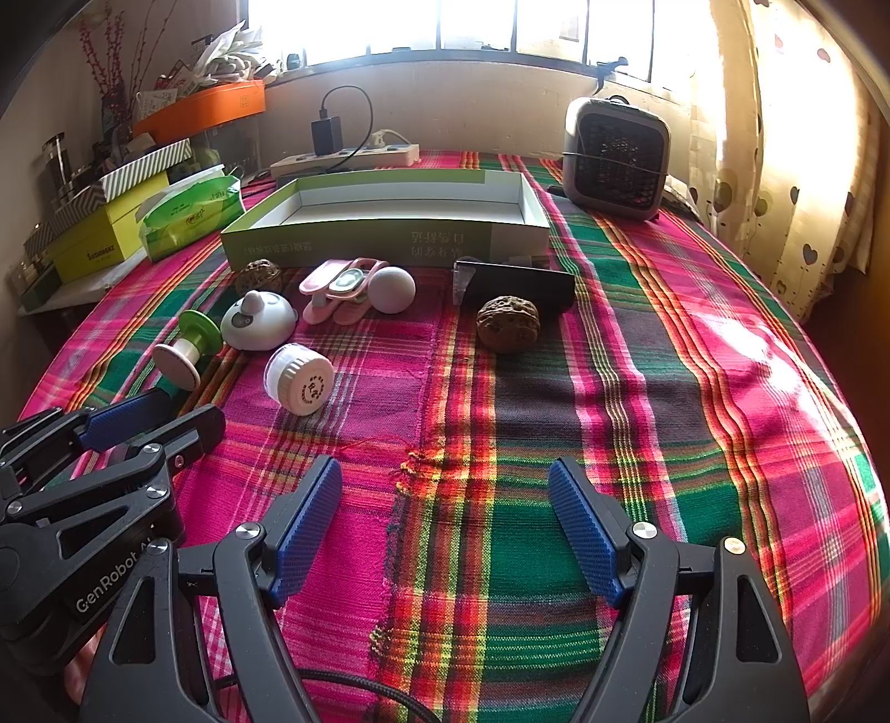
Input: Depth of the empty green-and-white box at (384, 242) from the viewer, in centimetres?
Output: 21.1 centimetres or so.
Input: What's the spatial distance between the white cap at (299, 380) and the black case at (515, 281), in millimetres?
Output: They're about 116 millimetres apart.
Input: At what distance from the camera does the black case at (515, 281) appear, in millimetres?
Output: It's roughly 172 millimetres from the lens.
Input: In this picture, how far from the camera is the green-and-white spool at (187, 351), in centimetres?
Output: Roughly 14.0 centimetres from the viewpoint.
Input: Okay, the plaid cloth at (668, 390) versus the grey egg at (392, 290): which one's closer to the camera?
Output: That would be the plaid cloth.
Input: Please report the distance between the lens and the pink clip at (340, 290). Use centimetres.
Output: It's roughly 16.9 centimetres from the lens.
